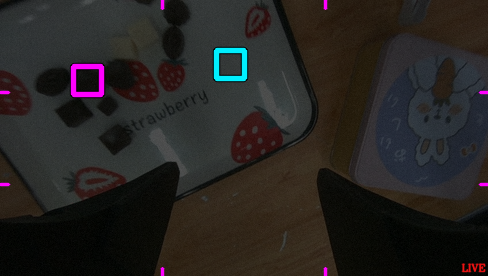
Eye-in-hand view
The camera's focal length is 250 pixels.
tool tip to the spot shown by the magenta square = 22.6 cm
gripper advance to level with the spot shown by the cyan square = 18.5 cm
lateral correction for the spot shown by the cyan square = left: 2.5 cm
